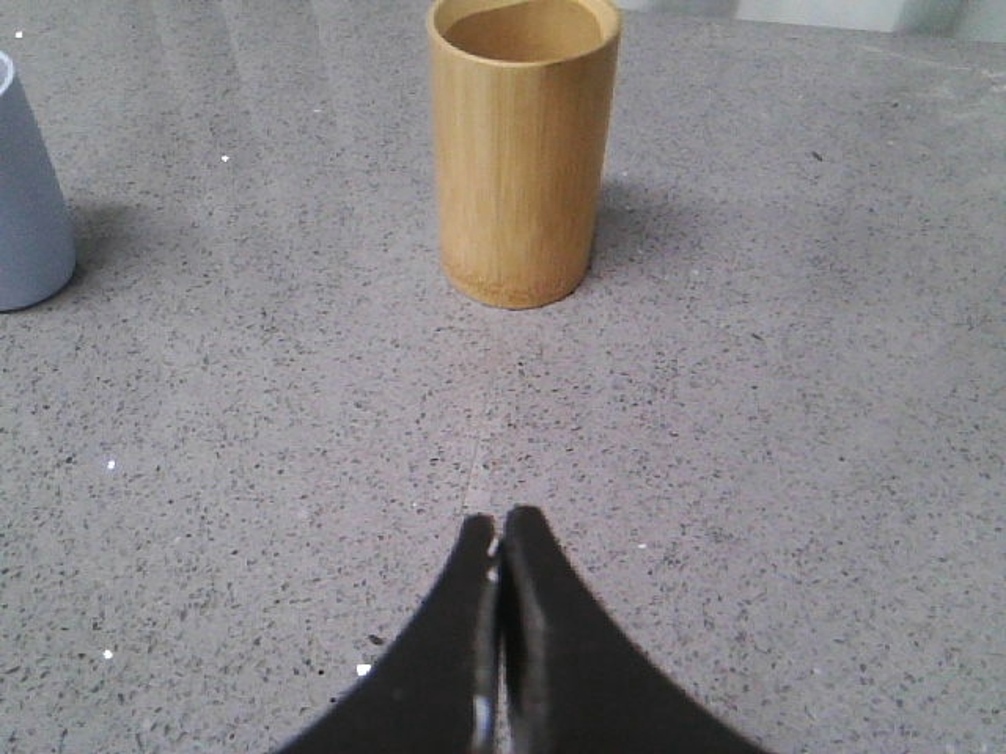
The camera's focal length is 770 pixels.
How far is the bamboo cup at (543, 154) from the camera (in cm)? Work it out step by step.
Actual span ≈ 7.6 cm
Edges: (434, 154), (604, 154)
Span in the image = 604 - 434 = 170 px
Distance from the camera = focal length · actual span / span in the image = 770 · 7.6 / 170 = 34.4 cm
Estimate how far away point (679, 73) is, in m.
0.560
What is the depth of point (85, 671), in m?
0.263
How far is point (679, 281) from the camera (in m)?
0.405
